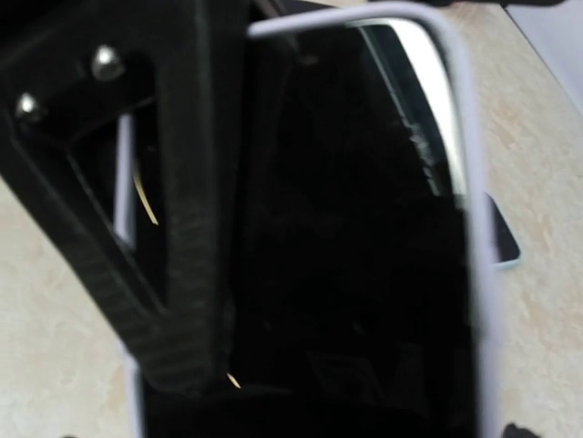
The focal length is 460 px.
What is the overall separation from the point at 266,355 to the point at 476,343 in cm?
3.8

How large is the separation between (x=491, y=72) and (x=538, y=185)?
0.174 m

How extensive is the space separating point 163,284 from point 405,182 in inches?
2.07

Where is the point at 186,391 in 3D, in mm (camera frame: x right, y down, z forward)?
(-19, 33, 84)

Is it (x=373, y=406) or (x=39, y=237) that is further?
(x=39, y=237)

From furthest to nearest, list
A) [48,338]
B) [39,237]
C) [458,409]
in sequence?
1. [39,237]
2. [48,338]
3. [458,409]

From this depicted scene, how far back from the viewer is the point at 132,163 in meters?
0.096

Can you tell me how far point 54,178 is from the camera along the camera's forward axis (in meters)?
0.090

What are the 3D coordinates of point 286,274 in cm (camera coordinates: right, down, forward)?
(0.0, 1.0, 8.6)

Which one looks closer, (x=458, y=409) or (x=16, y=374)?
(x=458, y=409)

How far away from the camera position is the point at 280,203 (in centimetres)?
8.6

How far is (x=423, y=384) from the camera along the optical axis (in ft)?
0.247

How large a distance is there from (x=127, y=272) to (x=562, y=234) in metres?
0.449

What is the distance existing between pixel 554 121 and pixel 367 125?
1.840 feet

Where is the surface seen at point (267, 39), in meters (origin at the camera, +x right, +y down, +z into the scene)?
(-0.004, -0.035, 0.087)

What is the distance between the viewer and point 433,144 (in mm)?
77

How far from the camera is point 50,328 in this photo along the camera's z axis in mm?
242

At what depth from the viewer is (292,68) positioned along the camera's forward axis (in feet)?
0.281

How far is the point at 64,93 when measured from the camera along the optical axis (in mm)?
82

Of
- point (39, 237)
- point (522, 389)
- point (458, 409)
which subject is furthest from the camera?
point (522, 389)

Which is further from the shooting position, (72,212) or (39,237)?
(39,237)

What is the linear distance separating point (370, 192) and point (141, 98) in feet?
0.164

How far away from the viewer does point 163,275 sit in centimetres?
9.6
